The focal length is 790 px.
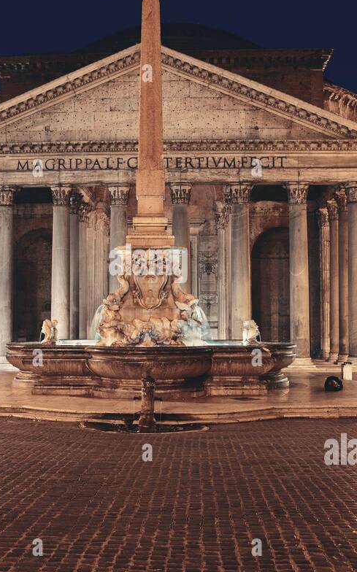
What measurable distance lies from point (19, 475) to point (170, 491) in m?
2.14

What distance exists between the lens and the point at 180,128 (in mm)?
36737

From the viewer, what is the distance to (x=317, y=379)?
27.9 m

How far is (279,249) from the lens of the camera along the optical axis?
46.9m

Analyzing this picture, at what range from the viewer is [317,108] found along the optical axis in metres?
36.0

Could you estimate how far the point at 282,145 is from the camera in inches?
1438

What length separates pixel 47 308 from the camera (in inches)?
1877

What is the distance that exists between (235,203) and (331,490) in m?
28.2

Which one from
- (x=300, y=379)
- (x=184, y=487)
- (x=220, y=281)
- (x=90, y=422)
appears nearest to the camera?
(x=184, y=487)

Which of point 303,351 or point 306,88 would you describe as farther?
point 306,88

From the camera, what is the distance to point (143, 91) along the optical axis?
1919 cm

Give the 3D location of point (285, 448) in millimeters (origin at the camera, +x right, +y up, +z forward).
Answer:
(1664, -2539, 12390)

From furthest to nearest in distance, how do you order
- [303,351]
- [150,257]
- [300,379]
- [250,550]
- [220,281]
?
[220,281] > [303,351] > [300,379] > [150,257] > [250,550]

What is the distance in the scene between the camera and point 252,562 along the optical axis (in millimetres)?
6449

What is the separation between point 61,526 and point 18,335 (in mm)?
41309

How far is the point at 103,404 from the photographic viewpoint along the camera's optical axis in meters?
16.7

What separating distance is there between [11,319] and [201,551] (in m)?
31.6

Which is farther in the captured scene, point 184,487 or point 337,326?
point 337,326

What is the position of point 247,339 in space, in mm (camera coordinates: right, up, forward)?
(2085, -1633, 24140)

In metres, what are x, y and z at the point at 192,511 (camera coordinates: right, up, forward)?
(0.14, -2.34, 8.17)

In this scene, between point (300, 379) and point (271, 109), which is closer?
point (300, 379)

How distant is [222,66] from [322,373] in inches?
875

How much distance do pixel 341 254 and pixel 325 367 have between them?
23.8ft
